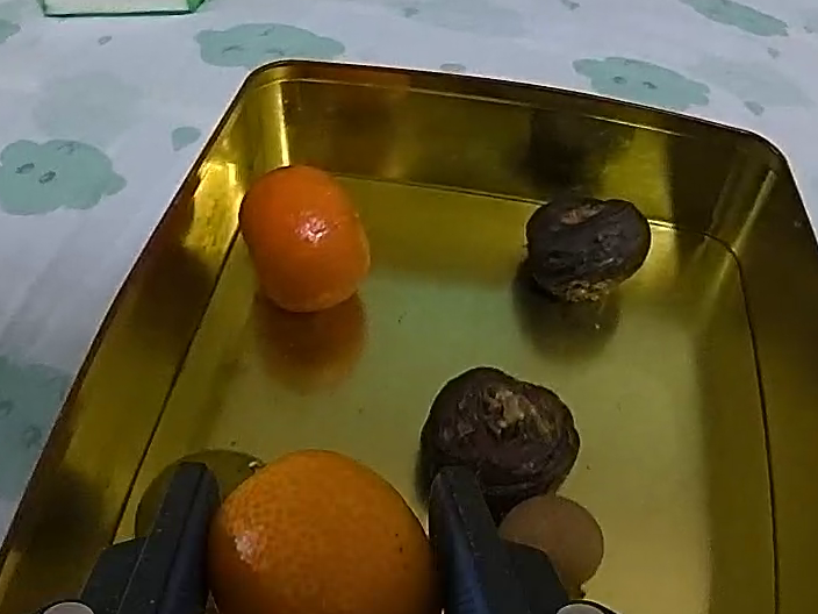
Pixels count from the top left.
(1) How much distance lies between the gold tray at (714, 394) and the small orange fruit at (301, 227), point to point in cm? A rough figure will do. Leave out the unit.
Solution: 13
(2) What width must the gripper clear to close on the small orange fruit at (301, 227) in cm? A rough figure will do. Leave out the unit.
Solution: 3
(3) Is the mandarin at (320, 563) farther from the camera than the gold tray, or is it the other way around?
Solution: gold tray
